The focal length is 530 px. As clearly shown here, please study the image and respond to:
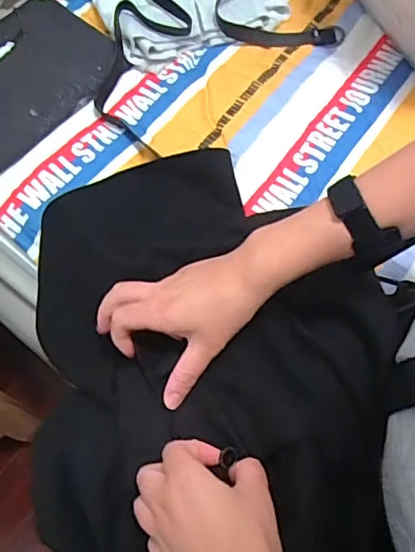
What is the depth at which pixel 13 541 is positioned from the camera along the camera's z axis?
3.070 ft

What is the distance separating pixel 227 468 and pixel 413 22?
560mm

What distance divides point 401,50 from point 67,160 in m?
0.51

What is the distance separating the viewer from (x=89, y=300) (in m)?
0.57

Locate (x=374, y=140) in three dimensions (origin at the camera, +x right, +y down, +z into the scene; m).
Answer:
(0.222, -0.182, 0.704)

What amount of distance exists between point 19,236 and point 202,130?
0.29m

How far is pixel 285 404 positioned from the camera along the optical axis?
462mm

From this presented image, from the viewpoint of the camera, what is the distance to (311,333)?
49.5 cm

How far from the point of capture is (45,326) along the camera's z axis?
0.58 m

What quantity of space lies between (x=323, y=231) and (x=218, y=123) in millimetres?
381

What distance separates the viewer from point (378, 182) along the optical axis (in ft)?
1.24

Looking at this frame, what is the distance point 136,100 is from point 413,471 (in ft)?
1.93

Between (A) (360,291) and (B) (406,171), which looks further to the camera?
(A) (360,291)

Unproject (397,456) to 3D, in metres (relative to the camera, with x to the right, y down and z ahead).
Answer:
(0.133, 0.125, 0.393)

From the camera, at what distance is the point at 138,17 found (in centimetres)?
73.9

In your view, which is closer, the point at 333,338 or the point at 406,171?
the point at 406,171

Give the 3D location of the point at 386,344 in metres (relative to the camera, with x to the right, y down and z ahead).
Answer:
(0.157, 0.059, 0.484)

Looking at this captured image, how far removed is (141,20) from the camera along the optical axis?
74.0cm

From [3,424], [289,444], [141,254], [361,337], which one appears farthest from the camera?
[3,424]

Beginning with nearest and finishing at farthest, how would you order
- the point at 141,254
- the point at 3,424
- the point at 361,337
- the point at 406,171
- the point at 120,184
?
the point at 406,171 → the point at 361,337 → the point at 141,254 → the point at 120,184 → the point at 3,424

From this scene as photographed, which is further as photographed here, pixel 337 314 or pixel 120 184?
pixel 120 184

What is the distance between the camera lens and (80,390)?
19.63 inches

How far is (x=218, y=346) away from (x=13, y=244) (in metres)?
0.36
